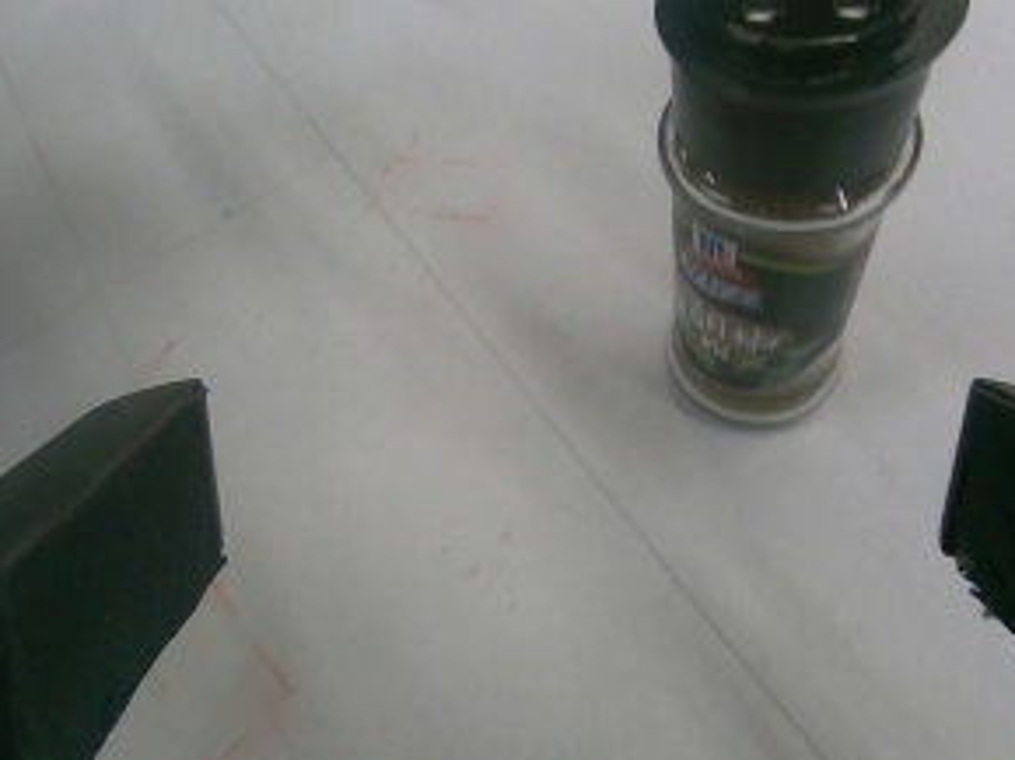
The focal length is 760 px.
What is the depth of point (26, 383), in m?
0.235
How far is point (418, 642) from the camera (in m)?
0.173
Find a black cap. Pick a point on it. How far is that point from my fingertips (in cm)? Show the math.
Where the fingertips would meet: at (569, 408), depth: about 11.2 cm
Black cap: at (806, 26), depth: about 10.0 cm
Forward = object depth - fingertip depth = 10.0 - 11.2 = -1.2 cm
Right of the fingertips: about 3.1 cm
Down from the fingertips: about -5.1 cm
Total distance = sqrt(forward^2 + right^2 + down^2) = sqrt((-1.2)^2 + 3.1^2 + (-5.1)^2) = 6.1 cm
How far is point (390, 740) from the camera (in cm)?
16.3
